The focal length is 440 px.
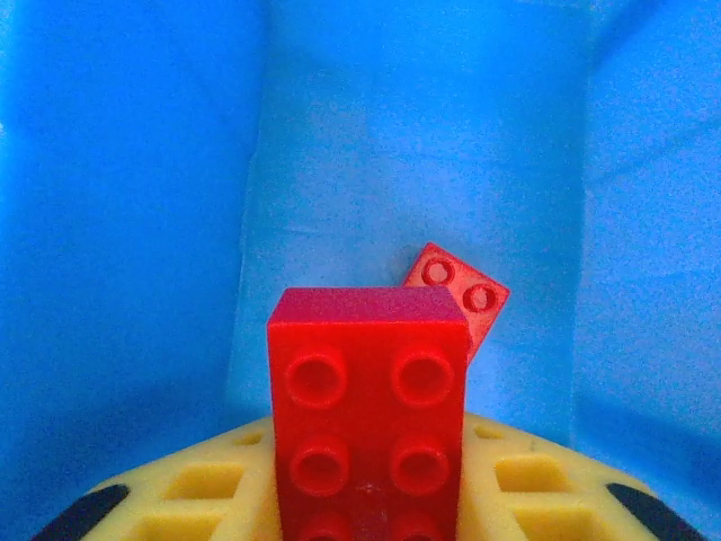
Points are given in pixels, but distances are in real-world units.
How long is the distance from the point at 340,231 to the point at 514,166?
71mm

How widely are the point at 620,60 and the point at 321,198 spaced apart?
11.5 cm

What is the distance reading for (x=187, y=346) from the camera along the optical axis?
0.400 feet

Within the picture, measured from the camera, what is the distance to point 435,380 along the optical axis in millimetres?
67

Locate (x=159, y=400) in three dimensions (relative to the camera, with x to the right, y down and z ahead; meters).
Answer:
(-0.050, 0.032, 0.108)

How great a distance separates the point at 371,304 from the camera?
74mm

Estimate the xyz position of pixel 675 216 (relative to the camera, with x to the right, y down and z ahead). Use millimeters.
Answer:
(85, -15, 119)

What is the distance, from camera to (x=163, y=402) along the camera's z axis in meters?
0.111

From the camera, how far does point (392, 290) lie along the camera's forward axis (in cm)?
8.3

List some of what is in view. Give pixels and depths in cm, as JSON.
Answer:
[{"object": "red brick", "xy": [371, 393], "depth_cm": 6.8}]

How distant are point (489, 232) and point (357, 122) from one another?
6.5cm

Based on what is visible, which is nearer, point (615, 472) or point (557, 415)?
point (615, 472)

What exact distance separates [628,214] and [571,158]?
0.121 ft

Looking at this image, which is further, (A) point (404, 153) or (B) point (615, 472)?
(A) point (404, 153)

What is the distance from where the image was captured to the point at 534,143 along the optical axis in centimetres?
16.7

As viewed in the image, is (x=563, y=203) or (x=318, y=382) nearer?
(x=318, y=382)

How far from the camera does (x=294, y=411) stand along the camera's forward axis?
0.069m

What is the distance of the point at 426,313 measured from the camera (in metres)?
0.070
